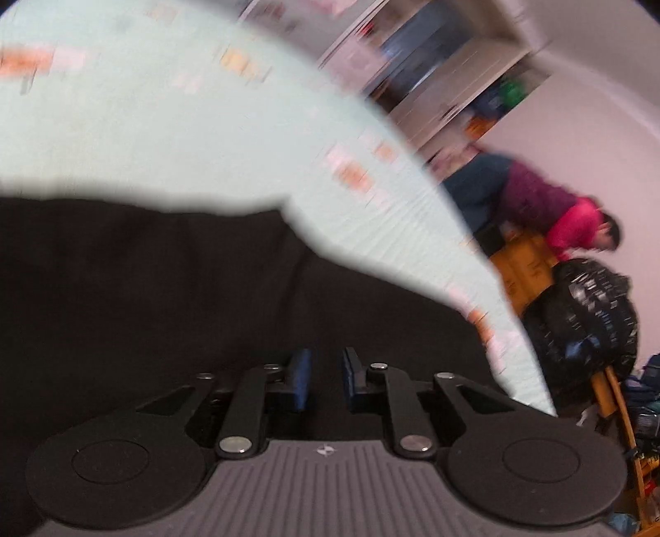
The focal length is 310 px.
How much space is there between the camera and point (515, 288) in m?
1.247

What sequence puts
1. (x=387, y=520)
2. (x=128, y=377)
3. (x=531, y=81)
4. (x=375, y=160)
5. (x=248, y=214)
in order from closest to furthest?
(x=387, y=520) < (x=128, y=377) < (x=248, y=214) < (x=375, y=160) < (x=531, y=81)

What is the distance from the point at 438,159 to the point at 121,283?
1.799m

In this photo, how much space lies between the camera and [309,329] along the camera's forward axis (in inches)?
7.36

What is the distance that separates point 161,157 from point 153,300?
5.27 inches

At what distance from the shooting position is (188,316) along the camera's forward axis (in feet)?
0.473

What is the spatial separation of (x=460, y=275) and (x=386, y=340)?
411mm

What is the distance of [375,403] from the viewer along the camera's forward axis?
96 millimetres

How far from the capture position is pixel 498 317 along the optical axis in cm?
58.8

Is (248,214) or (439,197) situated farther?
(439,197)

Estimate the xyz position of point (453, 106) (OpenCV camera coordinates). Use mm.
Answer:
(1095, -1501, 2190)

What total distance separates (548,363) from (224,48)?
49.46 inches

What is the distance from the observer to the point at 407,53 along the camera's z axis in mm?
3294

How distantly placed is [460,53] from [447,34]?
1114 mm

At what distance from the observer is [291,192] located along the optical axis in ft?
1.003

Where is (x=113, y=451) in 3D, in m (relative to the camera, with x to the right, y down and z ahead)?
(-0.049, 0.040, 0.051)

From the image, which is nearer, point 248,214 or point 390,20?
point 248,214

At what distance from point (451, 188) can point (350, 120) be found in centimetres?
72.1

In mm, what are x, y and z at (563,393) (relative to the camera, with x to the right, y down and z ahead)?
(793, 377, 752)

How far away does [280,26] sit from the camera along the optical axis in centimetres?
159.9

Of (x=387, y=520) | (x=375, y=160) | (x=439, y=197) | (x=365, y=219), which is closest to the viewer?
(x=387, y=520)

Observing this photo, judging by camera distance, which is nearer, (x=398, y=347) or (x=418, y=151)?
(x=398, y=347)

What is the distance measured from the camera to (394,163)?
0.767 metres
